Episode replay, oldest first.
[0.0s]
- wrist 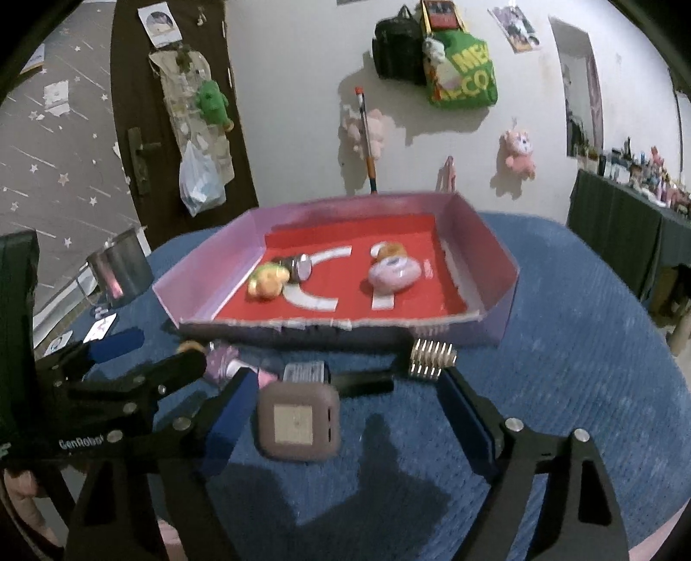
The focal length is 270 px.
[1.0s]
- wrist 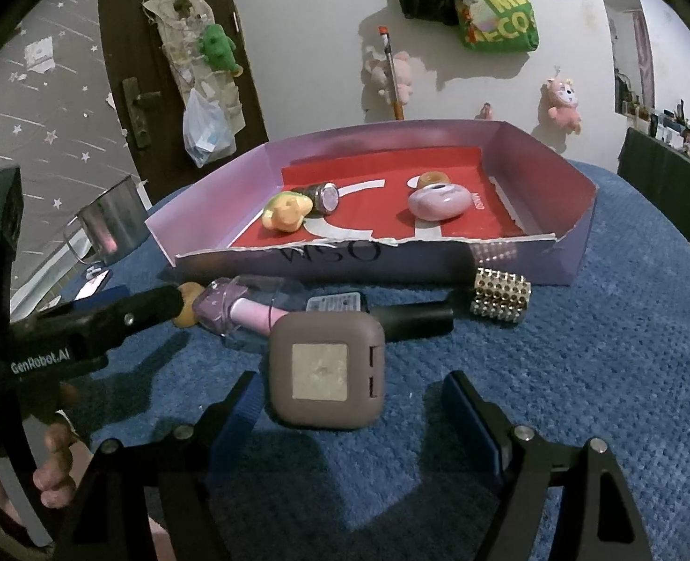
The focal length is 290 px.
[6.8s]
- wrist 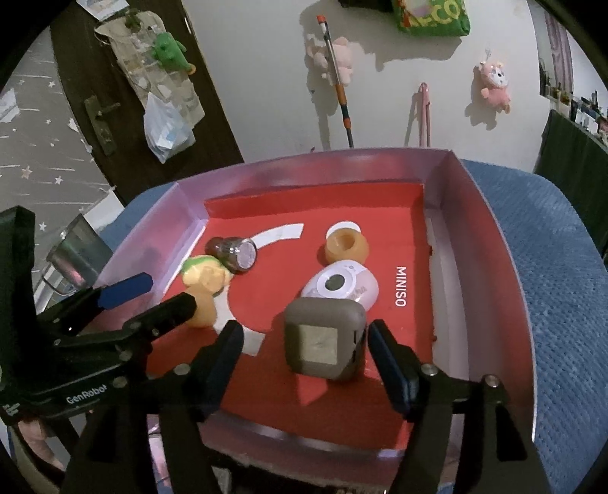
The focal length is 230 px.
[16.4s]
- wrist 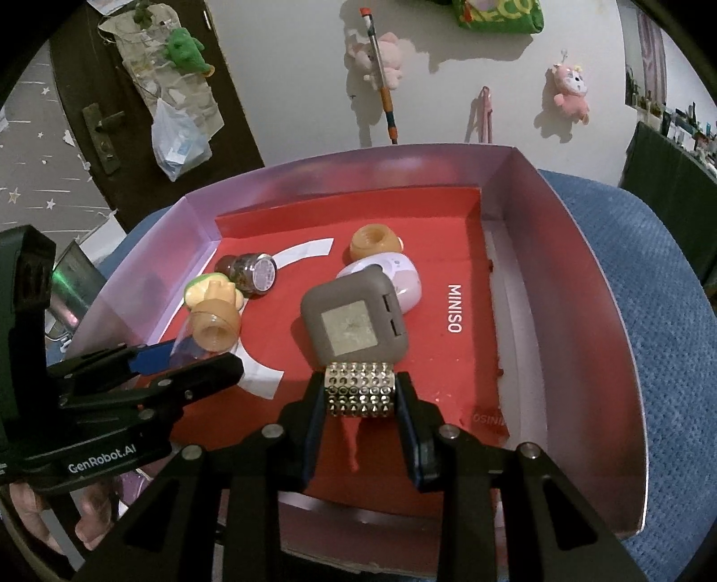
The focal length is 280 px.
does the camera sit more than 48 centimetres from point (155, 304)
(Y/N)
N
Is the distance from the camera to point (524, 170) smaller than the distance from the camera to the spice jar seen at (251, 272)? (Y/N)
Y
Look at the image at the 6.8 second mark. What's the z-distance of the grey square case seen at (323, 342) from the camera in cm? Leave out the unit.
12.3
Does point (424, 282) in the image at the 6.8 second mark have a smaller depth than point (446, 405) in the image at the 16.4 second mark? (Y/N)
N
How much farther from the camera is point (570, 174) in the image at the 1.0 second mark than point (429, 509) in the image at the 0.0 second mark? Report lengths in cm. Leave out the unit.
2.9
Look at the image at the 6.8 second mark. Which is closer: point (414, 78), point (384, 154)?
point (384, 154)
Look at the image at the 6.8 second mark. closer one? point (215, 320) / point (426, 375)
point (426, 375)
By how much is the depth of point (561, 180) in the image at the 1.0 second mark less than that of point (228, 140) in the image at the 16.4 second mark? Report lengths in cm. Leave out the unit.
79.8
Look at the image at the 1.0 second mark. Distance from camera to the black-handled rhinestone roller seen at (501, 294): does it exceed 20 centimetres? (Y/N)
N
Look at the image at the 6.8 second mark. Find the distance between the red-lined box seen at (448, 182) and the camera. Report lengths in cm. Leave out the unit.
16.4
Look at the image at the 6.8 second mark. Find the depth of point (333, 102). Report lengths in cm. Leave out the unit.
94.0
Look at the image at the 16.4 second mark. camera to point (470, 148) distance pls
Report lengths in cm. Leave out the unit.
15.9
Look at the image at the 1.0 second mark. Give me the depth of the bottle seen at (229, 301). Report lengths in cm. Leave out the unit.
16.9
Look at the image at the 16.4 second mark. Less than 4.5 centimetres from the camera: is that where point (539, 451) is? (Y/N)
N
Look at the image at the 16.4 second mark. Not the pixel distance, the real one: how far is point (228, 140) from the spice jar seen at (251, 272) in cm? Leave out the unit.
116.0
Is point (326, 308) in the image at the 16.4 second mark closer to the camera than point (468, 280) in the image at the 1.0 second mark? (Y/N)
Y
